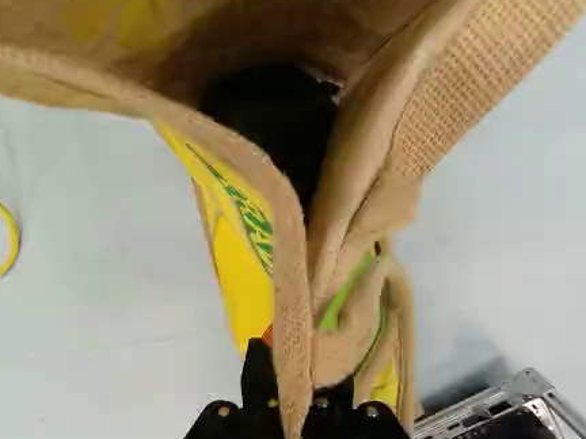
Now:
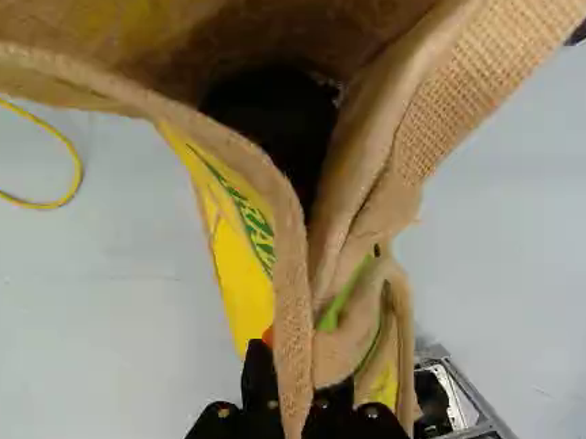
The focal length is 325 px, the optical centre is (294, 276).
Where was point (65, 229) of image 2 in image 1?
[16, 303]
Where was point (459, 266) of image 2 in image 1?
[544, 260]
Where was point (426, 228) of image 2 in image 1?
[492, 216]
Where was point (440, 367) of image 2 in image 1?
[539, 402]
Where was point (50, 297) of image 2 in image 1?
[22, 386]
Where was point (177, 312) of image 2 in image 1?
[177, 380]
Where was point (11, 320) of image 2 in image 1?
out of view
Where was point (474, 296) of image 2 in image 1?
[569, 296]
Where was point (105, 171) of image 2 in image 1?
[44, 221]
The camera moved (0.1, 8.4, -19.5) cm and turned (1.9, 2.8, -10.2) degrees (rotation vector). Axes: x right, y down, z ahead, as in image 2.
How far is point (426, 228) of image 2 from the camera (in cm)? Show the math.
Same point in image 1: (492, 216)
Lens distortion: small
Without the rotation = (492, 216) rotated by (-1.9, -2.8, 10.2) degrees = (476, 262)
Disparity in x = 476 − 426 = 50 px
Pixels from centre = 476 − 294 = 182 px
Depth = (focal length × move right − pixels from centre × move ahead) ÷ disparity = (325 × 0.1 − 182 × (-19.5)) ÷ 50 = (32.5 − (-3549)) ÷ 50 = 3581.5 ÷ 50 = 71.6 cm
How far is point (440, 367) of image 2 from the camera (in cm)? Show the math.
Same point in image 1: (539, 402)
Lens distortion: small
Without the rotation = (539, 402) rotated by (-1.9, -2.8, 10.2) degrees = (492, 450)
Disparity in y = 450 − 367 = 83 px
Pixels from centre = 450 − 276 = 174 px
Depth = (focal length × move down − pixels from centre × move ahead) ÷ disparity = (325 × 8.4 − 174 × (-19.5)) ÷ 83 = (2730 − (-3393)) ÷ 83 = 6123 ÷ 83 = 73.8 cm
